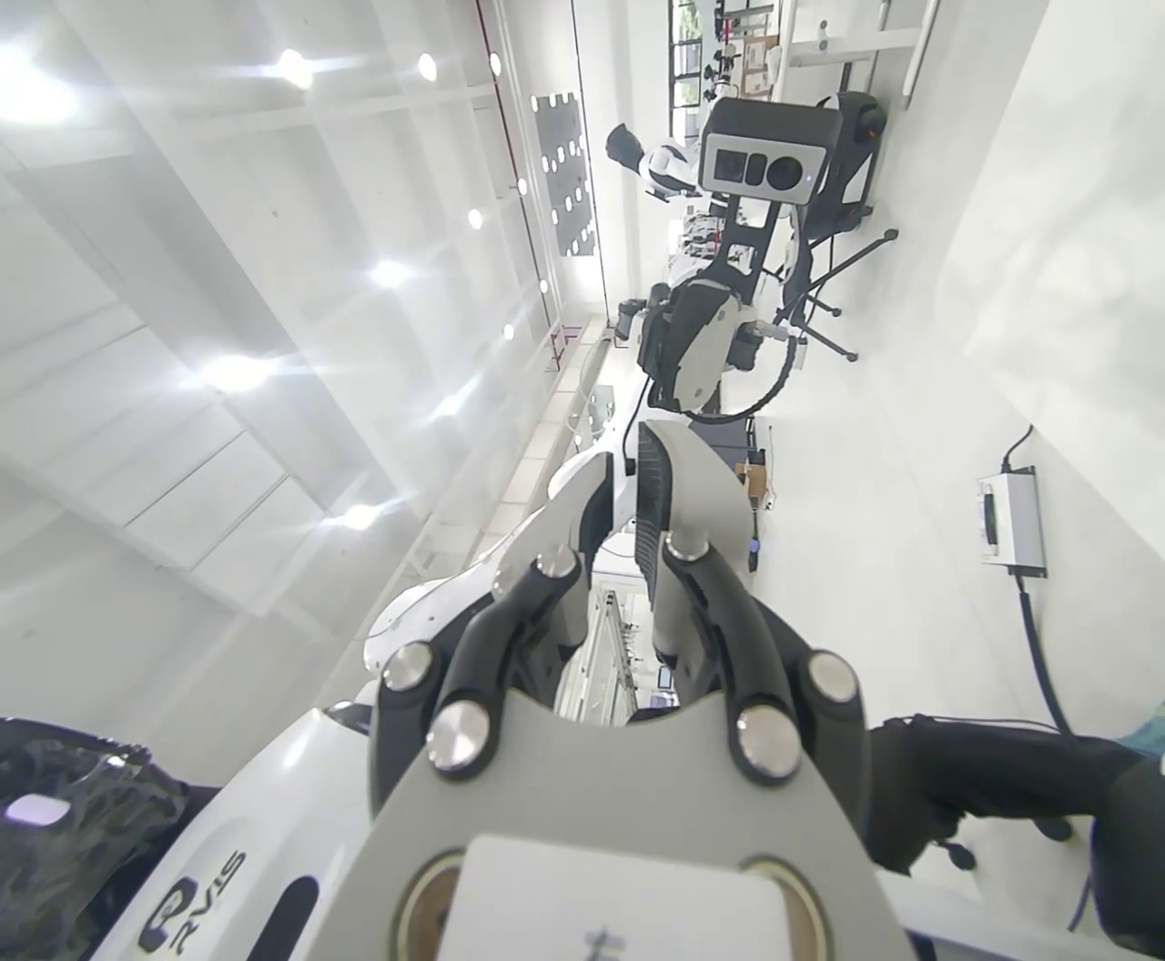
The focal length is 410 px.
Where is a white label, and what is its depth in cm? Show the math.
Pixel: (528, 899)
Opposite edges: (454, 898), (782, 898)
Size in pixels = 782 - 454 = 328 px
Actual size ≈ 3.6 cm
Depth = focal length · actual size / size in pixels = 410 · 3.6 / 328 = 4.5 cm
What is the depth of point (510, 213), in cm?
567.9
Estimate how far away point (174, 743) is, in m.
2.842
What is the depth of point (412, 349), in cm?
440.9
